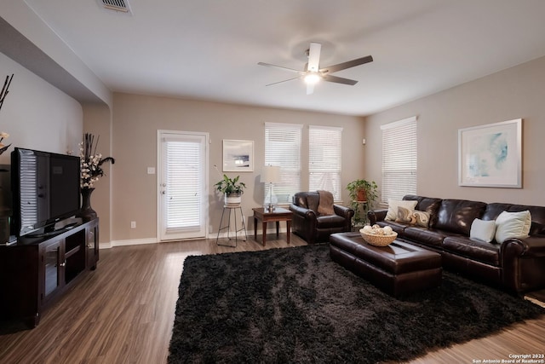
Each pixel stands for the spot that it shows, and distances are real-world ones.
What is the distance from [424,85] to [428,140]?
1038mm

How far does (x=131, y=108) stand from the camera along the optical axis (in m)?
4.37

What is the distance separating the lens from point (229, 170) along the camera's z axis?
16.2ft

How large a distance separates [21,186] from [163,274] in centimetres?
173

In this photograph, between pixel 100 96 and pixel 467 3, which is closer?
pixel 467 3

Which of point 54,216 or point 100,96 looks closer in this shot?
point 54,216

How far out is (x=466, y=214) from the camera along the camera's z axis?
3529 mm

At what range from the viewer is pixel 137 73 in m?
3.53

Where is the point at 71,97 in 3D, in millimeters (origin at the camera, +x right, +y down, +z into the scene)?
(-3099, -1303, 3662)

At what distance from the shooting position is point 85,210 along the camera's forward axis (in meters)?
3.40

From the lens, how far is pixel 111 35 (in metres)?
2.57

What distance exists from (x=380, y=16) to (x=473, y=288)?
3.03 m

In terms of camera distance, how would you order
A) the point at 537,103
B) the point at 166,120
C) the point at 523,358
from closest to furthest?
the point at 523,358 < the point at 537,103 < the point at 166,120

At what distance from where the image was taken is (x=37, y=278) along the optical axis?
6.55 feet

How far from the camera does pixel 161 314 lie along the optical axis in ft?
7.23

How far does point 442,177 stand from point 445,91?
1.51m

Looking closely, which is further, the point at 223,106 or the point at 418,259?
the point at 223,106

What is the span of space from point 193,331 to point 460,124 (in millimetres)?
4812

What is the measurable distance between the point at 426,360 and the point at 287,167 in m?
4.17

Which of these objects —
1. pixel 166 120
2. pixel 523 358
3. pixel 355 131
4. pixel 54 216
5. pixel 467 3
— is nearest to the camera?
pixel 523 358

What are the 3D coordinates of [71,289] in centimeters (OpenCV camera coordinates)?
(-226, 121, 267)

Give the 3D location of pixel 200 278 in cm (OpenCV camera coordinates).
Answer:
(-89, 119, 292)

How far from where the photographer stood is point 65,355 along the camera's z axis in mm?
1699
